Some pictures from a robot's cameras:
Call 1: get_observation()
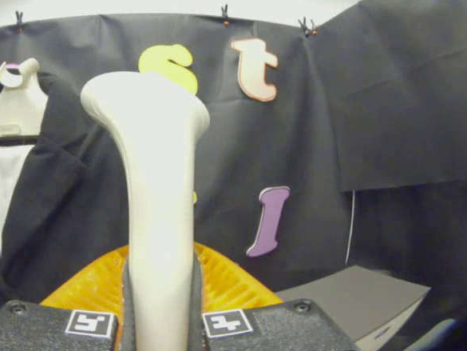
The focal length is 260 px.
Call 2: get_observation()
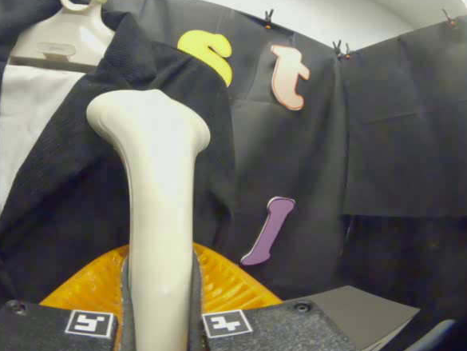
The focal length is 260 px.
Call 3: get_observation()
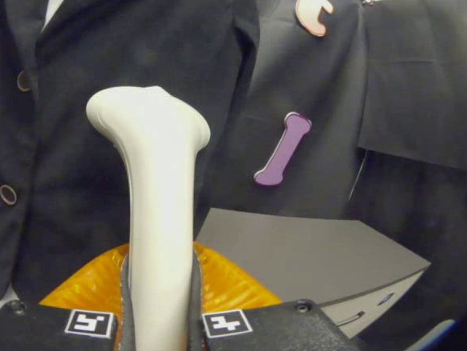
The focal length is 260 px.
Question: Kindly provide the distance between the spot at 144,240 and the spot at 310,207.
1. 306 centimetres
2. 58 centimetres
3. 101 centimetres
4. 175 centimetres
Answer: 3

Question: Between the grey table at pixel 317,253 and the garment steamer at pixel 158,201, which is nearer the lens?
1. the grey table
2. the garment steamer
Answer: 2

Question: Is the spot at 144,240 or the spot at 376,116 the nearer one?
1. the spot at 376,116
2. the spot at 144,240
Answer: 2

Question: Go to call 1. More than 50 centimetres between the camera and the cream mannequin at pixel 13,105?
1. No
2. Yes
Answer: 1

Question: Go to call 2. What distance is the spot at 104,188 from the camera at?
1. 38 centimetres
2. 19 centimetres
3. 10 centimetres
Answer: 2

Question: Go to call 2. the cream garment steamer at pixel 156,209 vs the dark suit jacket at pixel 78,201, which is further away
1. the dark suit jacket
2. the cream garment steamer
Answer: 1

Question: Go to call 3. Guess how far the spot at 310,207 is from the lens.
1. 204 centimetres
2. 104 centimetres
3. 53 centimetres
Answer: 2

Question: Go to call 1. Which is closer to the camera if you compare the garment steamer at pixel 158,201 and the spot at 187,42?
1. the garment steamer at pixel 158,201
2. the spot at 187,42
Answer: 1

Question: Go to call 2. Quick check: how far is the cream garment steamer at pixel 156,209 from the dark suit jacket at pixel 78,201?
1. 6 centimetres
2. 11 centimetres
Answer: 2

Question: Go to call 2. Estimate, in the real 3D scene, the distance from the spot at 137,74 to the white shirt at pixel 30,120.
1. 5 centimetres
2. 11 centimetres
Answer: 2

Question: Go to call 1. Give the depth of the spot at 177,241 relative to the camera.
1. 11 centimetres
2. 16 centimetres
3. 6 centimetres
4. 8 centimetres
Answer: 1

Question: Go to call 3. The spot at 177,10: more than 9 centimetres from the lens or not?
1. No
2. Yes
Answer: 2

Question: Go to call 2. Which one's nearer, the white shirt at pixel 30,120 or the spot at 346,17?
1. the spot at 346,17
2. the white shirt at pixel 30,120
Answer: 2

